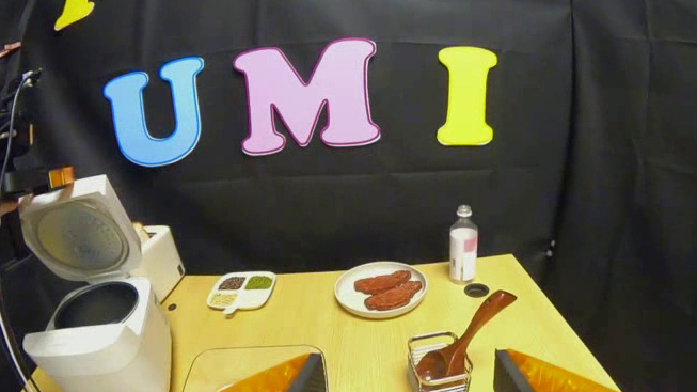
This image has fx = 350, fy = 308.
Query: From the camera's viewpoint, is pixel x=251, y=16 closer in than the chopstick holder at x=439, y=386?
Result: No.
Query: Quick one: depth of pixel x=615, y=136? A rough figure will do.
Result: Roughly 29 in.
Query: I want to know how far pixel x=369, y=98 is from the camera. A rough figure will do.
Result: I'd estimate 33 in.
